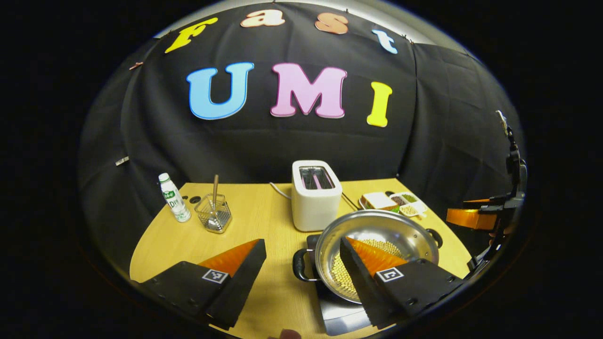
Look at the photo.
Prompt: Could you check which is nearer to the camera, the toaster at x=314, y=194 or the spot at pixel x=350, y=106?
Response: The toaster at x=314, y=194

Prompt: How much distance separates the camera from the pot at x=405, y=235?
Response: Approximately 287 millimetres

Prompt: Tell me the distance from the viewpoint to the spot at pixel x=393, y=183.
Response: Approximately 697 millimetres

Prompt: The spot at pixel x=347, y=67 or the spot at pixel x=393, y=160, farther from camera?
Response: The spot at pixel x=393, y=160

